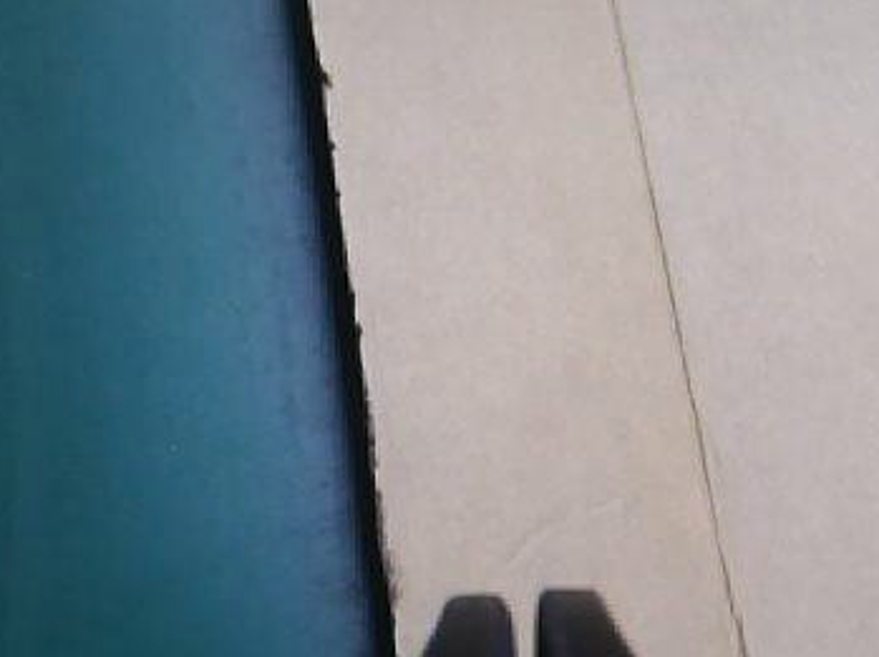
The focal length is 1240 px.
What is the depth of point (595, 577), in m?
0.337
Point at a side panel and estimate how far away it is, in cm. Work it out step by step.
Position in the image: (502, 268)
Endpoints: (358, 315), (660, 257)
Size in pixels = √((660 - 358)² + (315 - 257)²) = 308 px
Physical size ≈ 9.0 cm
Depth = focal length · physical size / size in pixels = 1240 · 9.0 / 308 = 36.2 cm
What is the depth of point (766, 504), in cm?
35.4
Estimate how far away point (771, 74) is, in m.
0.387
